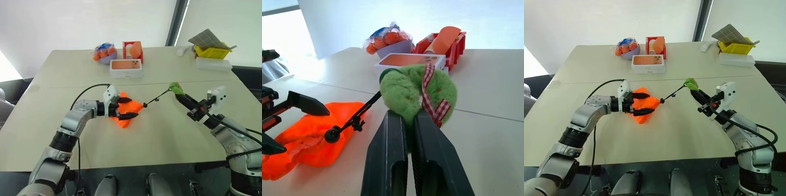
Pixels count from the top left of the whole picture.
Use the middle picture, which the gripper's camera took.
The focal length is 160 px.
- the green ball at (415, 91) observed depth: 8.9 centimeters
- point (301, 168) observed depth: 26.0 centimeters
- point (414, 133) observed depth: 7.3 centimeters
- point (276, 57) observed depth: 23.0 centimeters
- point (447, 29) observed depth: 50.5 centimeters
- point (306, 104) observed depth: 23.7 centimeters
